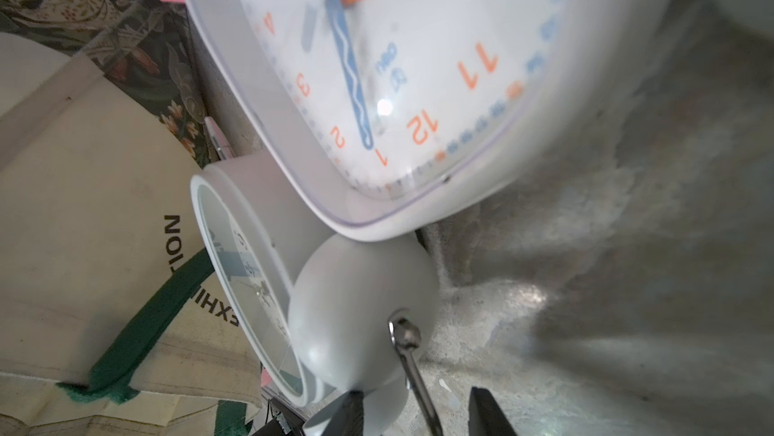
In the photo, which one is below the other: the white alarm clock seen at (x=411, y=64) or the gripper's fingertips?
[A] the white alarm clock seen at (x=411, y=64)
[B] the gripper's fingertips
[B]
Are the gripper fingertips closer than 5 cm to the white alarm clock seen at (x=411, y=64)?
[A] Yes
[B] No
[B]
